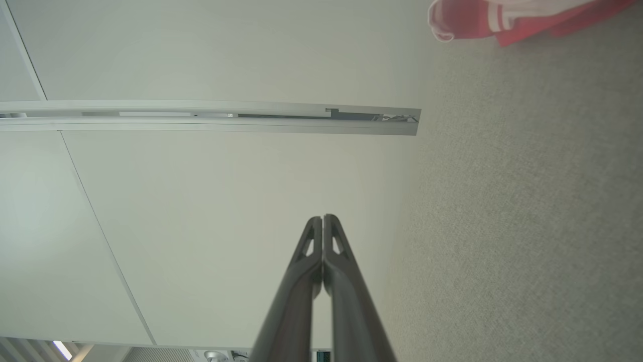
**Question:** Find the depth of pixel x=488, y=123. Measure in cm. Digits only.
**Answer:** 21.4

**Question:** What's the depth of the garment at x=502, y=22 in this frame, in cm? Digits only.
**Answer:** 14.4

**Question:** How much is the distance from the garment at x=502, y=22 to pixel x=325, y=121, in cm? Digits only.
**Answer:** 53.3

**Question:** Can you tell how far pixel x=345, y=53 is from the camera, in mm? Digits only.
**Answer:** 584

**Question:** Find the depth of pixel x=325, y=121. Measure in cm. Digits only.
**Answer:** 65.8

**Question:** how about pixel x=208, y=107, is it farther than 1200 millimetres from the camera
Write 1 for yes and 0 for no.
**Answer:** 0

